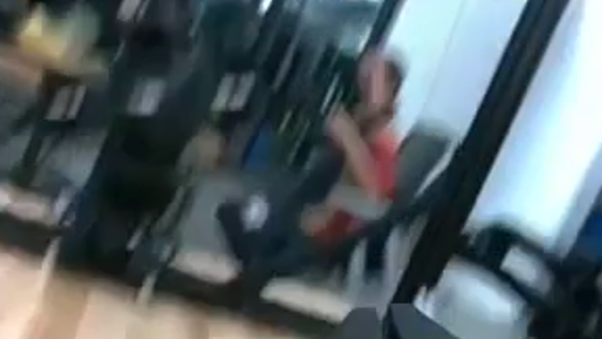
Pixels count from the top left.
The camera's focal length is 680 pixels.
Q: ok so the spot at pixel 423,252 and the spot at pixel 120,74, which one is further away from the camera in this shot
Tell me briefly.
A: The spot at pixel 423,252, it's more distant.
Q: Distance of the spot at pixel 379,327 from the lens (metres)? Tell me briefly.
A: I'd estimate 0.094 metres.
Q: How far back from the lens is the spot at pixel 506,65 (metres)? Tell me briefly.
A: Looks like 0.796 metres.
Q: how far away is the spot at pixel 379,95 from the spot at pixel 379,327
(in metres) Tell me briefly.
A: roughly 3.028 metres
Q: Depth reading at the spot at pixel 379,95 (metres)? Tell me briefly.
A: The camera is 3.082 metres from the spot at pixel 379,95.
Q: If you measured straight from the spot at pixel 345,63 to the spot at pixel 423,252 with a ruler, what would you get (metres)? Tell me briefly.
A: It comes to 3.041 metres.
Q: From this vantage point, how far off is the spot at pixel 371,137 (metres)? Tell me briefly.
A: It's roughly 2.942 metres from the lens.
